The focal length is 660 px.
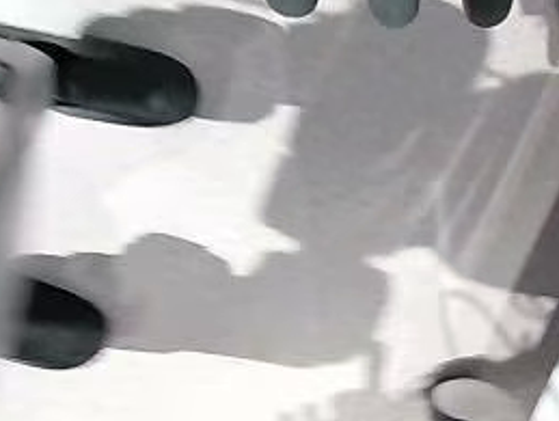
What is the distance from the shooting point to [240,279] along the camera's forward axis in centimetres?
68.5

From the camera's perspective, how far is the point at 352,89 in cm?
64.6

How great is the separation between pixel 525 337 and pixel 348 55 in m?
0.380

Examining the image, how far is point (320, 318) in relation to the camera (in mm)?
702

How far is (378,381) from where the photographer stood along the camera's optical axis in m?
0.727

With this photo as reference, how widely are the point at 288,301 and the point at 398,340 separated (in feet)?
0.429

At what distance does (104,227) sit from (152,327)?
0.350 feet

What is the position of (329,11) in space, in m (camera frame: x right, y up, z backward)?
(0.048, 0.189, -0.627)

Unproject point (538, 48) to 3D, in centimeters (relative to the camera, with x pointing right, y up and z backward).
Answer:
(26.7, 17.0, -64.3)

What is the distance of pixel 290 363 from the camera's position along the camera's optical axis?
71.2cm

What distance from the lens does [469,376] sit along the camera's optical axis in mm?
734

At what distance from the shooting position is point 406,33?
0.635 metres

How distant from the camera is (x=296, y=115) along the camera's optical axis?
65.0 cm

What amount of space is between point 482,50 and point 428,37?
0.193 ft

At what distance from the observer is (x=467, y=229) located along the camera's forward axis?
2.259 feet

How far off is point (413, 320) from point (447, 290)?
5.0 cm

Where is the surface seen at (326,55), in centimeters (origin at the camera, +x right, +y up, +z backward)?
(4.7, 15.1, -63.8)

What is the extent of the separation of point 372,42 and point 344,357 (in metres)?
0.333
